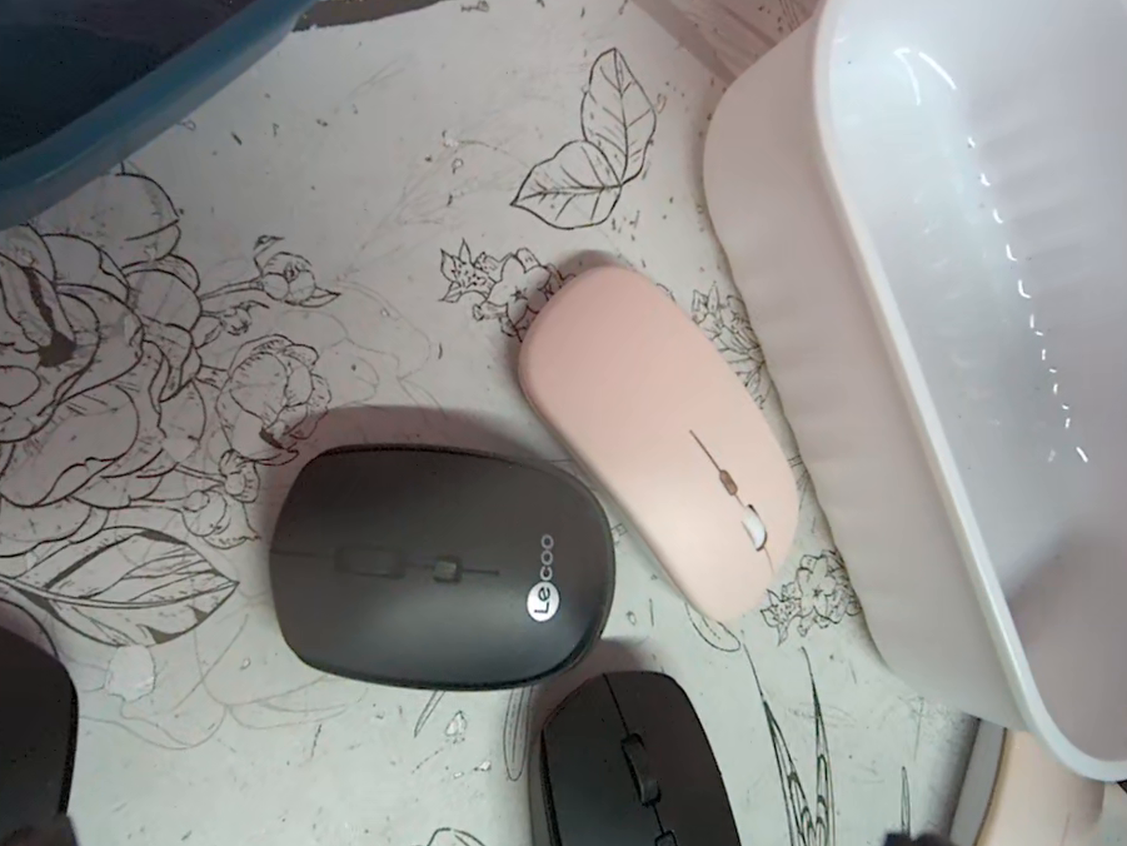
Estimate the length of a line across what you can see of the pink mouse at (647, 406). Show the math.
Actual size: about 10.8 cm
Edge pixels: (556, 293), (778, 569)
Size in the image = sqrt((778 - 556)^2 + (569 - 293)^2) = 354 px
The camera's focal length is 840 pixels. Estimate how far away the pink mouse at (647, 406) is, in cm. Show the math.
Distance from the camera = focal length * actual size / size in the image = 840 * 10.8 / 354 = 25.6 cm
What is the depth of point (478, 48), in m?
0.259
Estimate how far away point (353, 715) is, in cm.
22.6
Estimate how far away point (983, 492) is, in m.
0.330
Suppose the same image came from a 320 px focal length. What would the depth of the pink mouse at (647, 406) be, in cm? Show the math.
Distance from the camera = focal length * actual size / size in the image = 320 * 10.8 / 354 = 9.8 cm
